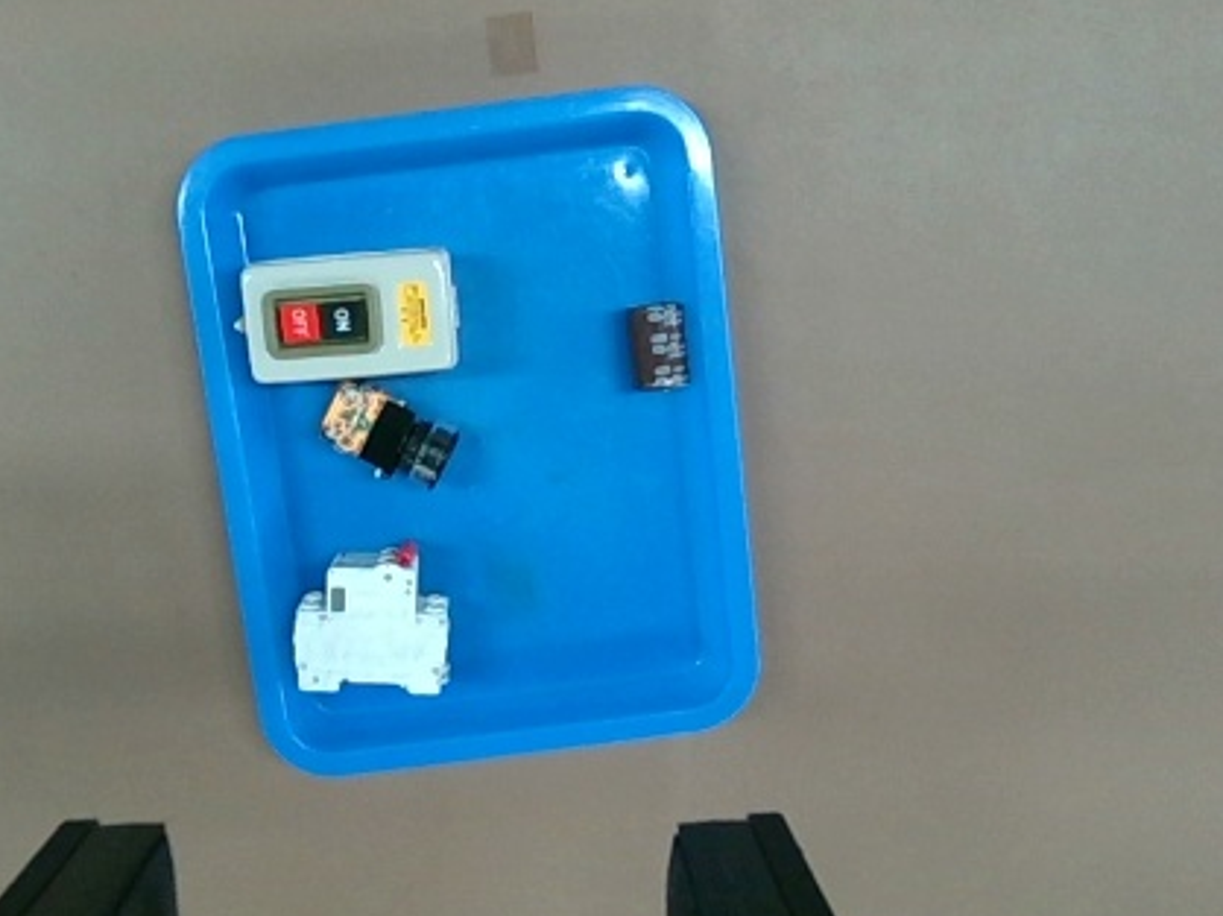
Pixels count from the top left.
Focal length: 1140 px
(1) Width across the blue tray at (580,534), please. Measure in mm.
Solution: About 260 millimeters.
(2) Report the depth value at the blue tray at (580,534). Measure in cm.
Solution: About 61.3 centimeters.
